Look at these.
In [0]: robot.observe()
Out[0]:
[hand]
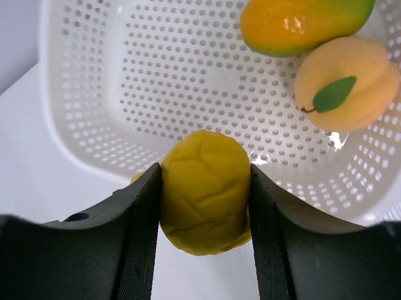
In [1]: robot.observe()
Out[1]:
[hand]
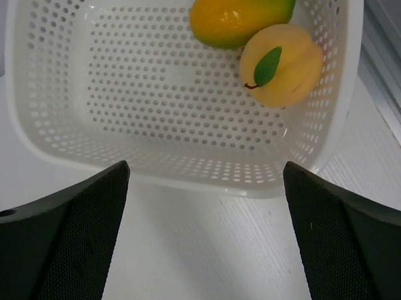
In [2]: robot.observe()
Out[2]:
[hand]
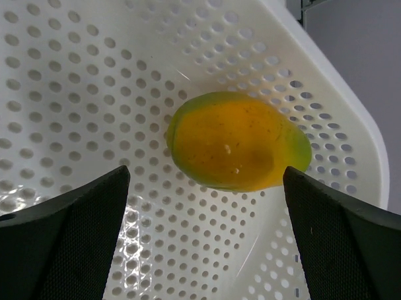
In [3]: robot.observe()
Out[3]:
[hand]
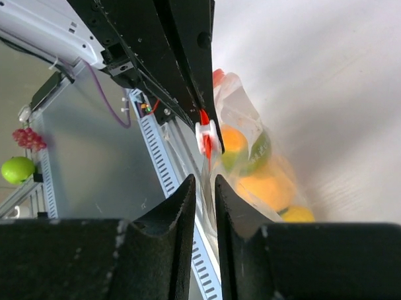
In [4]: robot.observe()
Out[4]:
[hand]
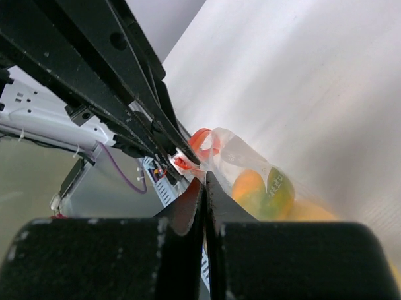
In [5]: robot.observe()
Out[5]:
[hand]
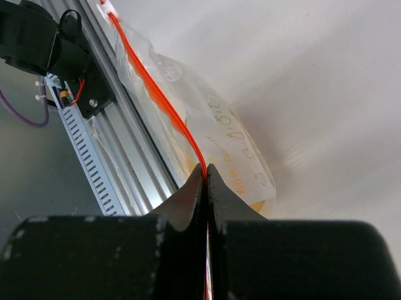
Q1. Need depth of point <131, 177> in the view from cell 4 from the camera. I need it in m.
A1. Point <131, 177> in the view from cell 4 sits about 0.710 m away.

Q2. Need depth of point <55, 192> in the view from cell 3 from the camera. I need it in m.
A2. I'd say 0.715 m.

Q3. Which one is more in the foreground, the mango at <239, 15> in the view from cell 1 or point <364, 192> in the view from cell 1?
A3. It's the mango at <239, 15> in the view from cell 1.

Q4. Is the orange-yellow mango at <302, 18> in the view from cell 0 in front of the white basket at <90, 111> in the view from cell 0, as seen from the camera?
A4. yes

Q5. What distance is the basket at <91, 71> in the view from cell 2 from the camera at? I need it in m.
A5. 0.162 m, roughly.

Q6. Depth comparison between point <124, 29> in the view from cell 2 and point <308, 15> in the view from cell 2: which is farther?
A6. Point <308, 15> in the view from cell 2 is further away.

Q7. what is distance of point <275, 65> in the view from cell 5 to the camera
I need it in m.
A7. Depth: 0.351 m.

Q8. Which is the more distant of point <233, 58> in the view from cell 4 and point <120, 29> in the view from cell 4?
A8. Farther: point <233, 58> in the view from cell 4

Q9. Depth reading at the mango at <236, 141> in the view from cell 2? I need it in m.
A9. Maybe 0.150 m.

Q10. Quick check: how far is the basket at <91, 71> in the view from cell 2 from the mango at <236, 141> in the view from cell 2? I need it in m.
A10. Around 0.099 m.

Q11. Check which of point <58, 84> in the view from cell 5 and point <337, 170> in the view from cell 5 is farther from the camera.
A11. I think point <58, 84> in the view from cell 5.

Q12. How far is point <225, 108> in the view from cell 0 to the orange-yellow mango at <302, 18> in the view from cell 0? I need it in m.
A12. Close to 0.123 m.

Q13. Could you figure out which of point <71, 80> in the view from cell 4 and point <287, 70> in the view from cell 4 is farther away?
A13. The more distant is point <287, 70> in the view from cell 4.

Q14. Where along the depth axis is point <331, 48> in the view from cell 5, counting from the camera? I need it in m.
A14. 0.326 m from the camera.

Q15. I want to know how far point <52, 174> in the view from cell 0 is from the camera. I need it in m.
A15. About 0.408 m.

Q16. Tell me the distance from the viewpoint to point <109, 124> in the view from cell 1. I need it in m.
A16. Maybe 0.357 m.

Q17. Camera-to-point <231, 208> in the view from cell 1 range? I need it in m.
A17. Somewhere near 0.325 m.

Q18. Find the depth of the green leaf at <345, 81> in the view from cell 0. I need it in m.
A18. Approximately 0.178 m.

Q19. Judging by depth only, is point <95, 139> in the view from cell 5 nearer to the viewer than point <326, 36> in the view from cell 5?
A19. no

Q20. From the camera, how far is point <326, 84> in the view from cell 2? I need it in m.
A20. Its depth is about 0.149 m.

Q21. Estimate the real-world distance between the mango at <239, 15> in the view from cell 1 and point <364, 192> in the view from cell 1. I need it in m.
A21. The distance is about 0.235 m.

